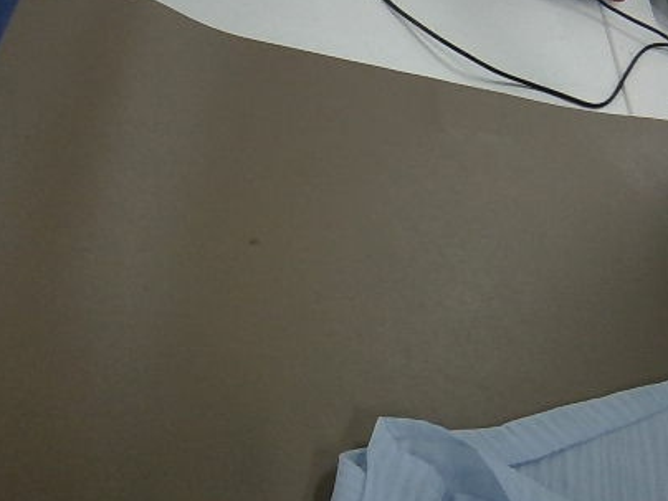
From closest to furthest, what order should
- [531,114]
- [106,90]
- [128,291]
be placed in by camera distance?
[128,291] < [106,90] < [531,114]

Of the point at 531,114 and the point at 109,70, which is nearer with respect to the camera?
the point at 109,70

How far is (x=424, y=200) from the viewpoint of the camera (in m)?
0.335

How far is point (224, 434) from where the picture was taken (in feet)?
0.836

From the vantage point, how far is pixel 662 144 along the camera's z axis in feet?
1.300

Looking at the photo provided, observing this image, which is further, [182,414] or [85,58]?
[85,58]

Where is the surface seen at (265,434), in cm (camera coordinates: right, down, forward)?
(-2.3, 6.1, 25.8)

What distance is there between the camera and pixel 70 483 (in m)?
0.235

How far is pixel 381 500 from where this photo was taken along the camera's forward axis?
0.832ft

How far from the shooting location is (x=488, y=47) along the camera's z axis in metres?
0.586

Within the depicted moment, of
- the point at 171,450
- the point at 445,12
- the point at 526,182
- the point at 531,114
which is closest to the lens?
the point at 171,450

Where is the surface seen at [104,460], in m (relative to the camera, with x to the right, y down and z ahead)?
(-0.070, 0.064, 0.241)

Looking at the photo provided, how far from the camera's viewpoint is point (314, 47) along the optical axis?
53.7 cm

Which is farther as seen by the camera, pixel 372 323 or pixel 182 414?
pixel 372 323

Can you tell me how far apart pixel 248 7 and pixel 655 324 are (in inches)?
14.06

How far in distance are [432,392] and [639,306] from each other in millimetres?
111

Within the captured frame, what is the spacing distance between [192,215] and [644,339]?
7.60 inches

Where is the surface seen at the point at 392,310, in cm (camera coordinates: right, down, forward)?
(2.3, 2.3, 29.9)

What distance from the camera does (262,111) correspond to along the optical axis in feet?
1.117

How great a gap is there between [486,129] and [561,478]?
0.561ft

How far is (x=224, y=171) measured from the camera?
317 mm

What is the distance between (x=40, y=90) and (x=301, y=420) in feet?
0.566

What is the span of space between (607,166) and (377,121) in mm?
119
